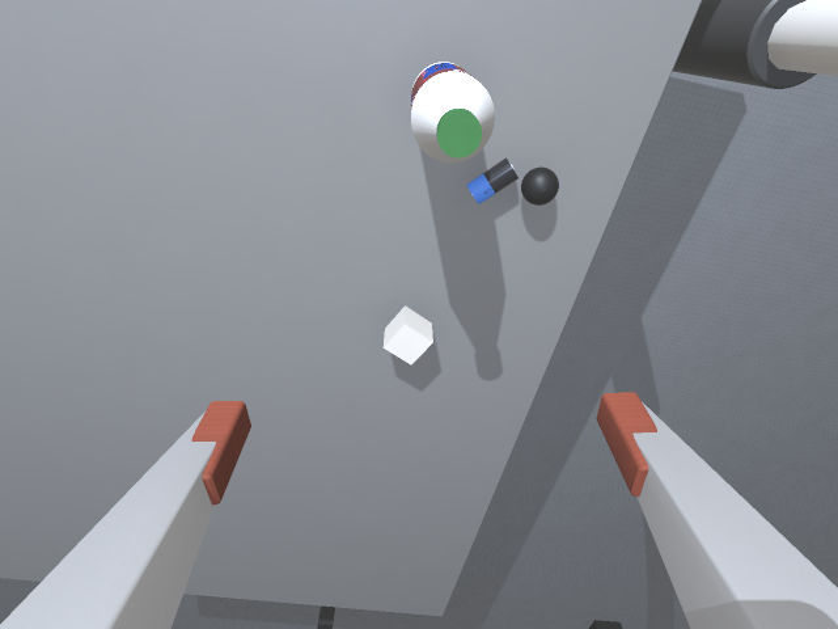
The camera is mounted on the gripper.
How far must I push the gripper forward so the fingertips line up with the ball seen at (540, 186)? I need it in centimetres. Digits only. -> 41.7
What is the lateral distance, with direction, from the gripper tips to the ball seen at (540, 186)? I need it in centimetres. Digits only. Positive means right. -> +12.8
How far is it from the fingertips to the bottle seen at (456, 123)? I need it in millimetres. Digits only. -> 264
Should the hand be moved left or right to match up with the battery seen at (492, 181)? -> right
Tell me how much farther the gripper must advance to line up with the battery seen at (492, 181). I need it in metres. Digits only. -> 0.430
